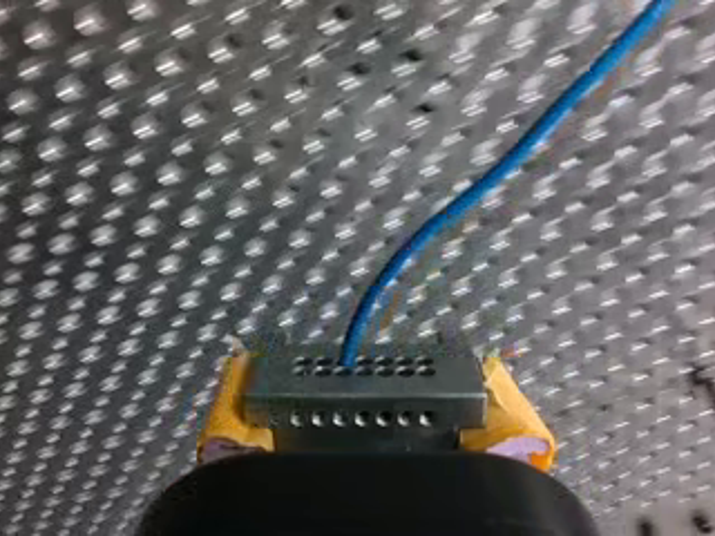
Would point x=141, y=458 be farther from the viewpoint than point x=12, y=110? yes
